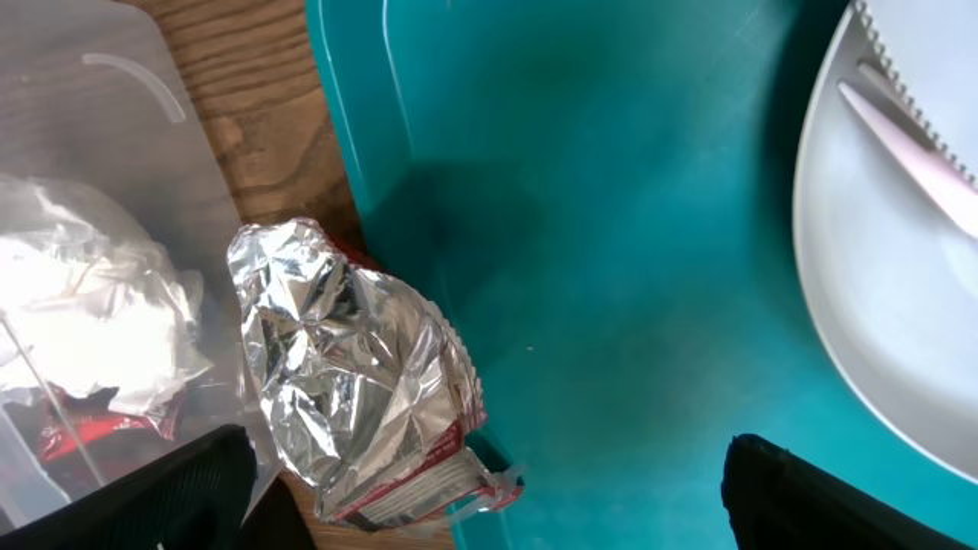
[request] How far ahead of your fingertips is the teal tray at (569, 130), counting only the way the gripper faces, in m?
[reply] 0.072 m
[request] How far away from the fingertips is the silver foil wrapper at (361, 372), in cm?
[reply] 4.9 cm
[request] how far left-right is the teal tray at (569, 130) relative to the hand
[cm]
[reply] right 2.3 cm
